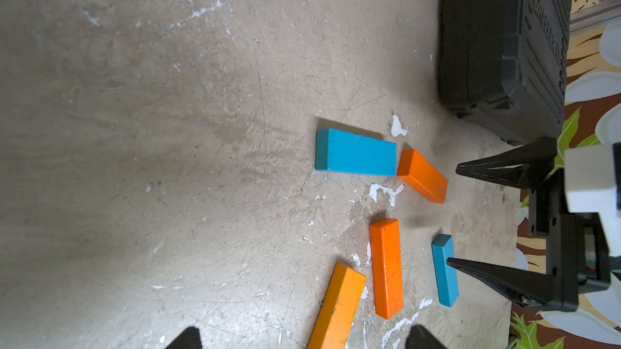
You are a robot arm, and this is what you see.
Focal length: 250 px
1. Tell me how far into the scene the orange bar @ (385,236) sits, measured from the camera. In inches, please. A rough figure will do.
9 in or so.
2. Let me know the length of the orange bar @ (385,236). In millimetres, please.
It's about 92 mm long.
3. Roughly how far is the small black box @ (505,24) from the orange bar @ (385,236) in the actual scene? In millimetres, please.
They're about 237 mm apart.
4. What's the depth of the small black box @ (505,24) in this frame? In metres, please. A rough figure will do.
Around 0.25 m.
